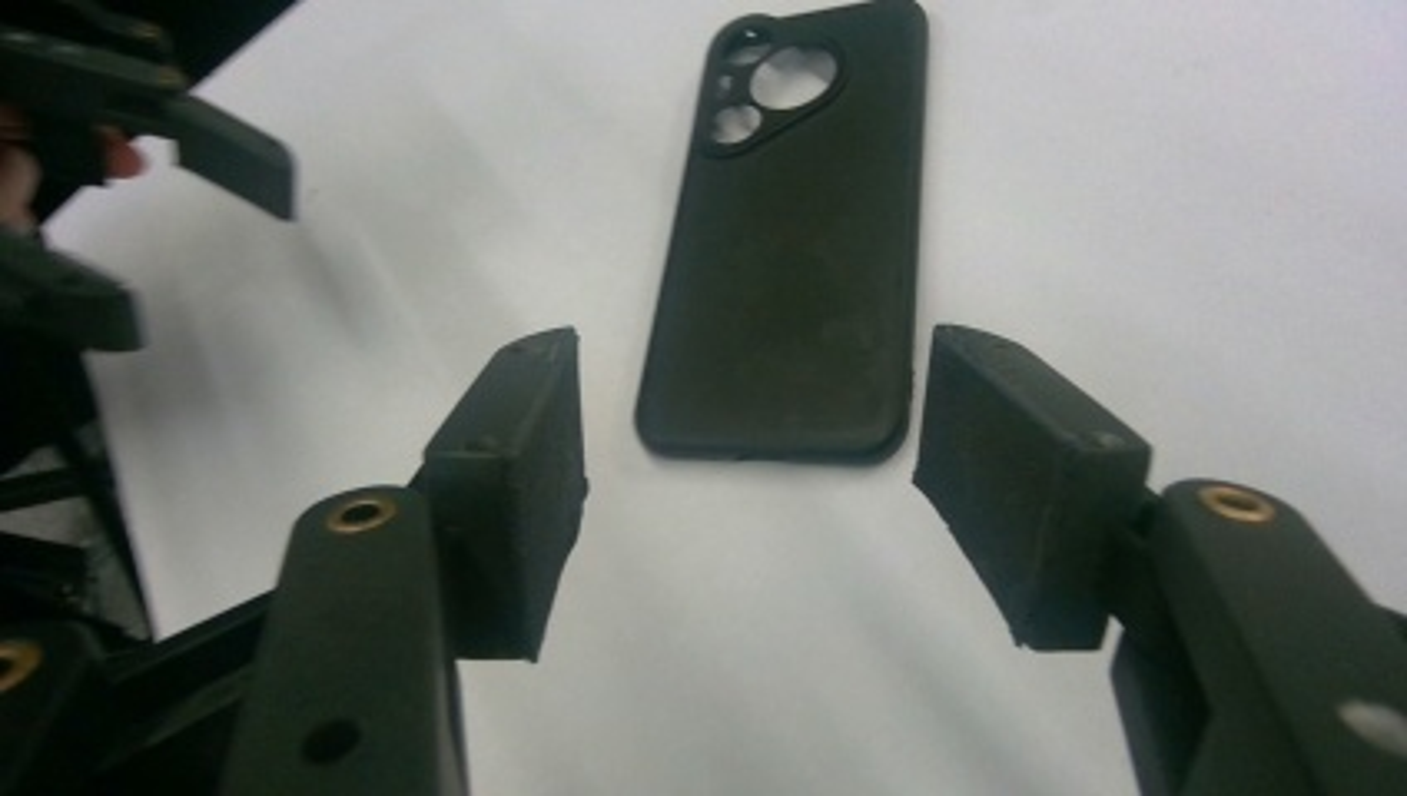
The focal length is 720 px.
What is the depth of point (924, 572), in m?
0.173
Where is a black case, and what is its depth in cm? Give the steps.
Position in the image: (791, 250)
Opposite edges: (674, 223), (916, 235)
Size in pixels = √((916 − 674)² + (235 − 223)²) = 242 px
Real size ≈ 7.6 cm
Distance = focal length × real size ÷ size in pixels = 720 × 7.6 ÷ 242 = 22.6 cm
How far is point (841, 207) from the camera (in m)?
0.214
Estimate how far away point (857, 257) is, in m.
0.205
